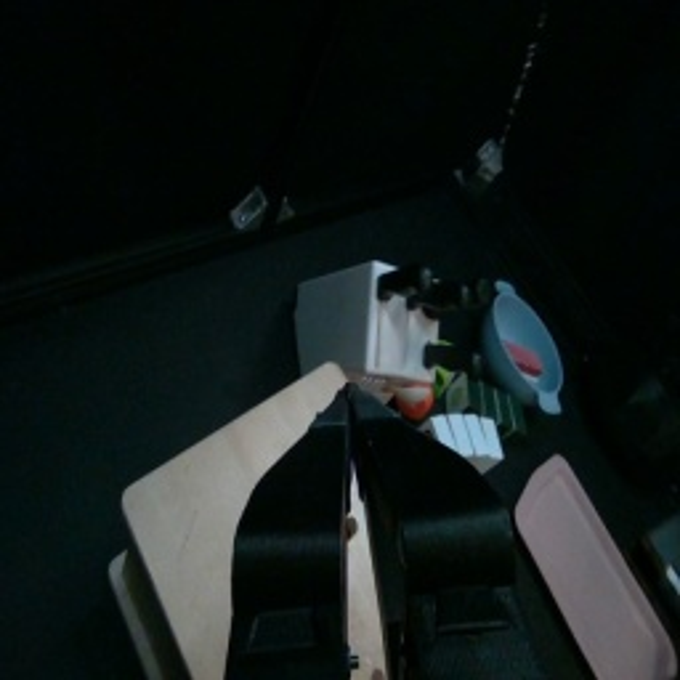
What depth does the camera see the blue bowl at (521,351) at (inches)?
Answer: 21.7in
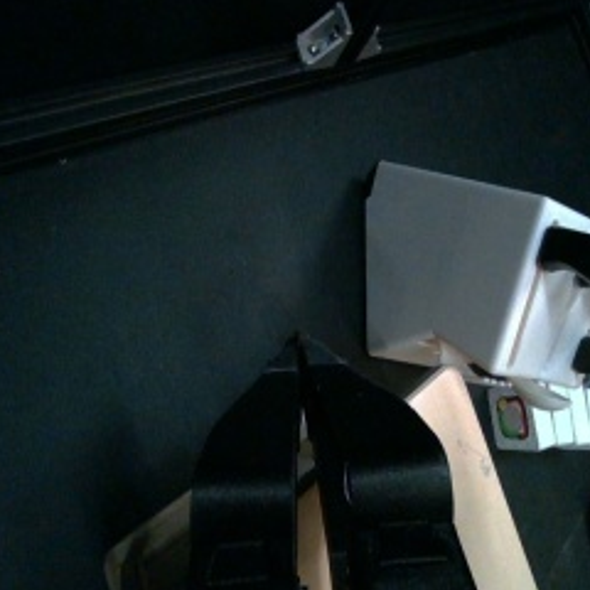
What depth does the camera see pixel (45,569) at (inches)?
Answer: 6.7in
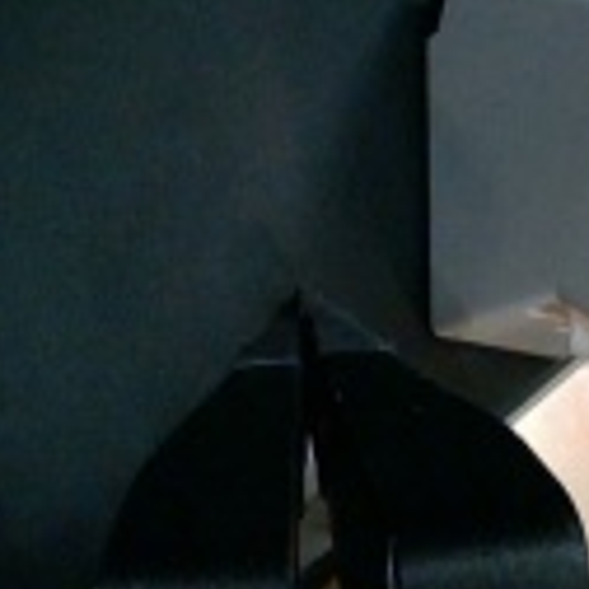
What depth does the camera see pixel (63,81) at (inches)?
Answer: 8.4in
